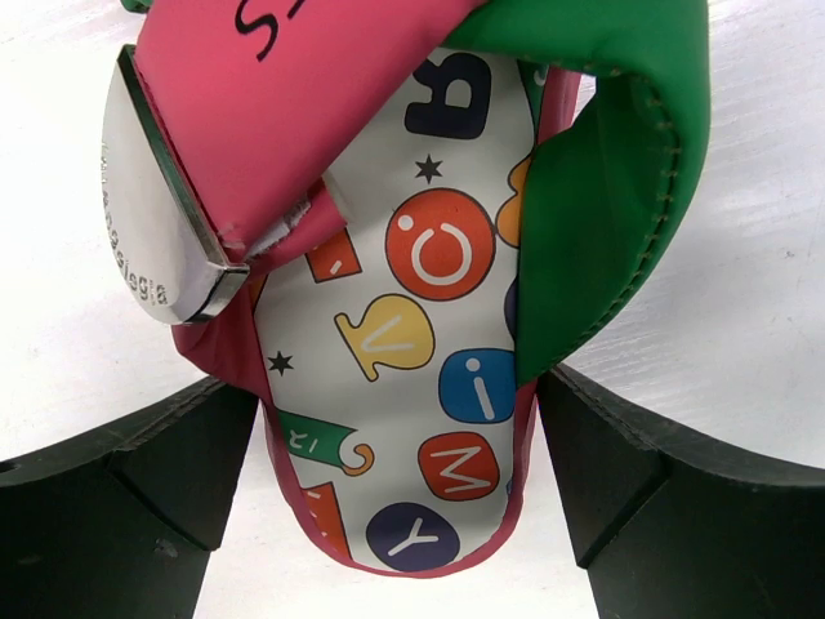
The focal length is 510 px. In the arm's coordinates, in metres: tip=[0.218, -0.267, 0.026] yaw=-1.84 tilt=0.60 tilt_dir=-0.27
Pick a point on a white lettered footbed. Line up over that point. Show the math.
White lettered footbed: at (426, 323)
Where the gripper would land: (396, 371)
Offset right in the image ≈ 0.008 m
Offset up in the image ≈ 0.022 m
Image right, in the arm's axes = (cos(yaw), sin(yaw)) = (cos(-1.84), sin(-1.84)) = (-0.266, -0.964)
Image up, in the arm's axes = (-sin(yaw), cos(yaw)) = (0.964, -0.266)
Move = offset right × image right + offset up × image up = 0.008 × (-0.266, -0.964) + 0.022 × (0.964, -0.266) = (0.019, -0.014) m
Target = tip + move = (0.218, -0.267) + (0.019, -0.014) = (0.237, -0.281) m
Length of the move = √(0.019² + (-0.014)²) = 0.024 m
Lined up already (within 0.02 m)? 0.024 ≥ 0.02, so no
